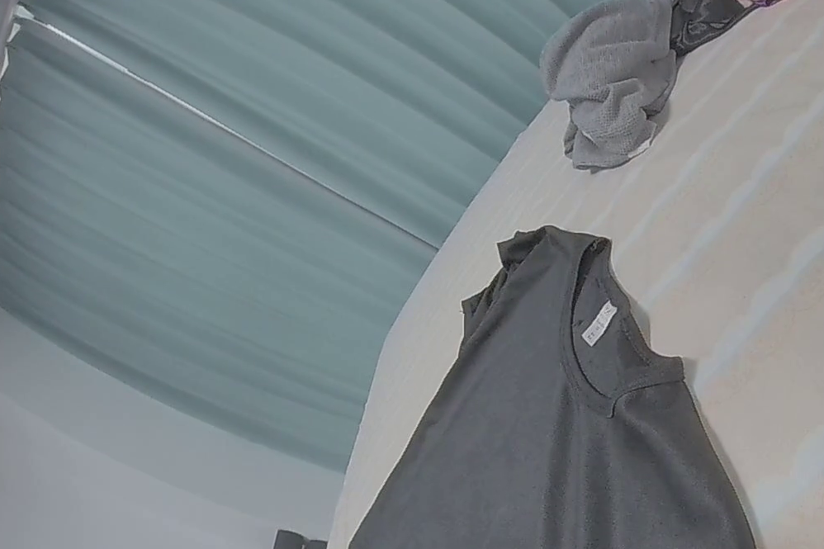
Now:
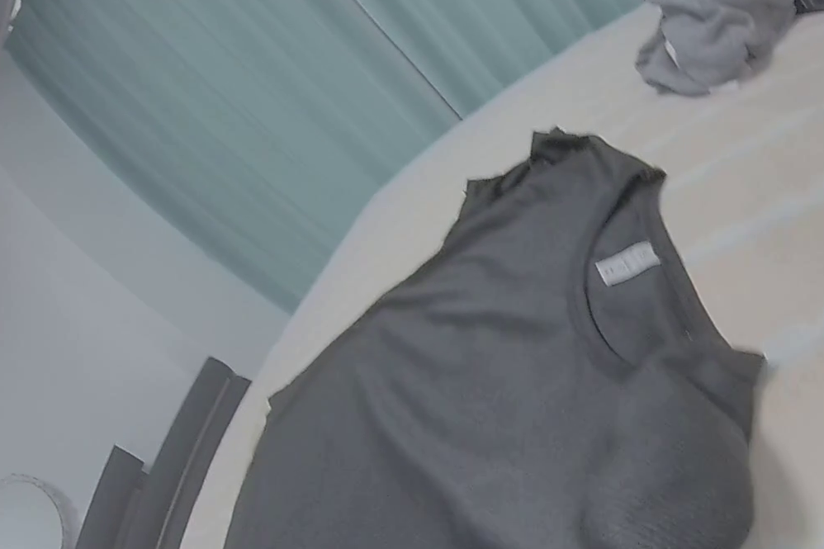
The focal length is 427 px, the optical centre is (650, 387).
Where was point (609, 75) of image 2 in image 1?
[548, 169]
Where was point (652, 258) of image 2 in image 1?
[613, 311]
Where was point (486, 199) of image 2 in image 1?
[481, 311]
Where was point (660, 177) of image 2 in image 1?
[606, 243]
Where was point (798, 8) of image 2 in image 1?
[677, 51]
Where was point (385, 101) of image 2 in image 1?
[366, 253]
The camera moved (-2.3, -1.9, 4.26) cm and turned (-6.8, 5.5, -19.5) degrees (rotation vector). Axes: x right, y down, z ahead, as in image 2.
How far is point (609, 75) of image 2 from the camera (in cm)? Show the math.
In image 1: (548, 169)
Lens distortion: too large to triangulate
Estimated depth: about 51.8 cm
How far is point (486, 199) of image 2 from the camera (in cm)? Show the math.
In image 1: (481, 311)
Lens distortion: too large to triangulate
Estimated depth: about 38.5 cm
